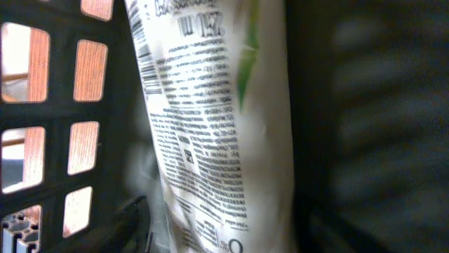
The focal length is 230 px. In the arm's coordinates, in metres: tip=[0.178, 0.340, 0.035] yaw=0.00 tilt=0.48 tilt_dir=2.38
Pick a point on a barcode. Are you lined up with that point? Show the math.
Barcode: pixel (149, 74)
Going straight down, the gripper lands at: (223, 207)
Gap right in the picture ≈ -0.022 m
Gap up in the picture ≈ 0.054 m
Picture right, in the arm's axes = (cos(yaw), sin(yaw)) = (cos(0.00), sin(0.00)) = (1.000, 0.000)
Picture up, in the arm's axes = (-sin(yaw), cos(yaw)) = (0.000, 1.000)
Move = gap right × picture right + gap up × picture up = -0.022 × (1.000, 0.000) + 0.054 × (0.000, 1.000) = (-0.022, 0.054) m
Goal = tip + move = (0.178, 0.340) + (-0.022, 0.054) = (0.156, 0.394) m
Length of the move = √((-0.022)² + 0.054²) = 0.058 m
Lined up (within 0.02 m)? 0.058 ≥ 0.02, so no
